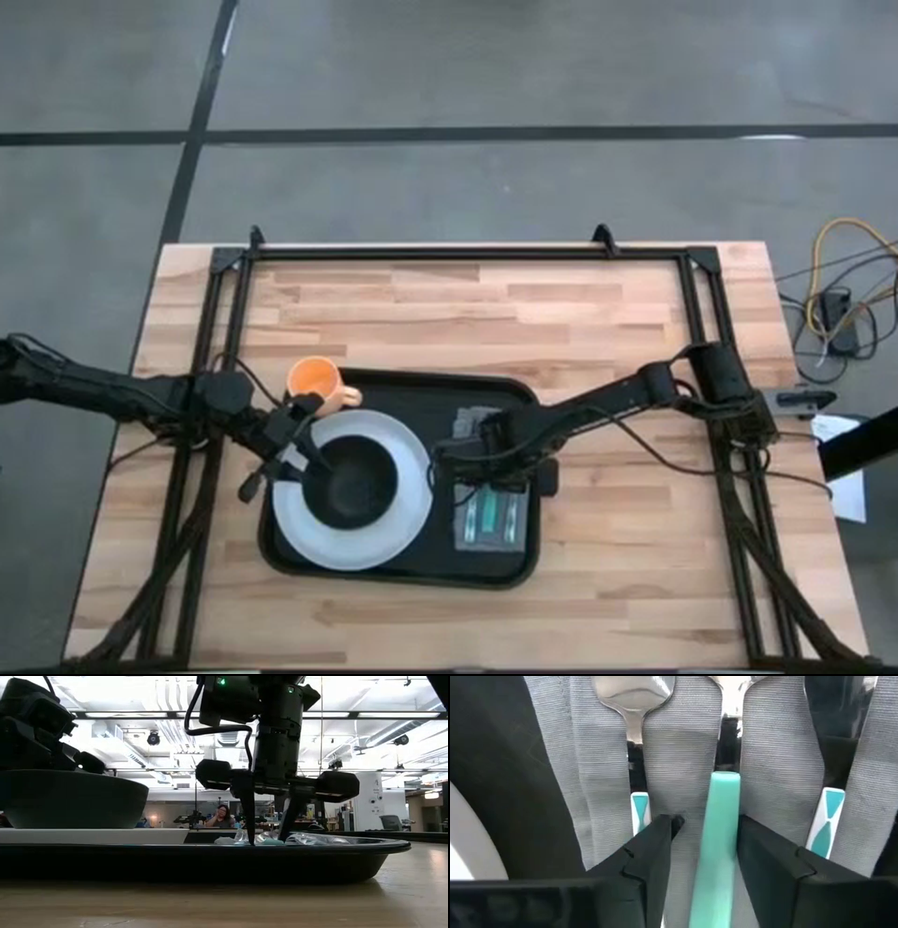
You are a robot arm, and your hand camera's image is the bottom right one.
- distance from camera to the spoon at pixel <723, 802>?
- ~3.7 inches
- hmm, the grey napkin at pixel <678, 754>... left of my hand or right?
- Left
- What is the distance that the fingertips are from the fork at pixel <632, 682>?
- ~2.5 inches
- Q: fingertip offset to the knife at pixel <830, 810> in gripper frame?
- Right by 1.7 inches, up by 0.6 inches, back by 0.5 inches
